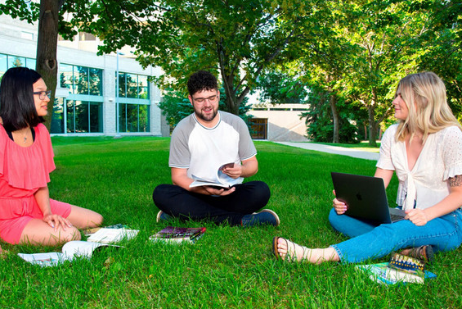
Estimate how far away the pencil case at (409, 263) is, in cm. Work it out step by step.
Endpoints: (389, 259), (424, 268)
Physical span ≈ 25.1 cm
Span in pixels = √((424 − 389)² + (268 − 259)²) = 36 px
Focal length ≈ 370 px
Depth = focal length × physical span / span in pixels = 370 × 25.1 / 36 = 258.0 cm
